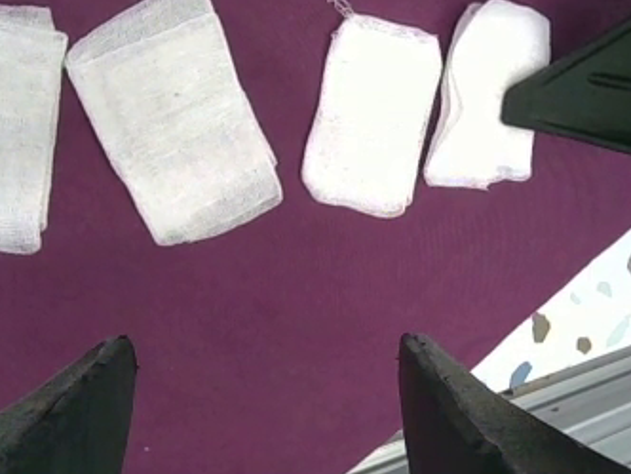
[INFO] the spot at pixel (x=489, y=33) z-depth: 27.5 centimetres
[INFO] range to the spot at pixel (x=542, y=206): 32.7 centimetres
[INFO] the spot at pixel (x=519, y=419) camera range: 9.9 centimetres
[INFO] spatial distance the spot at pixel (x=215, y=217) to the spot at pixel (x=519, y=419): 16.4 centimetres
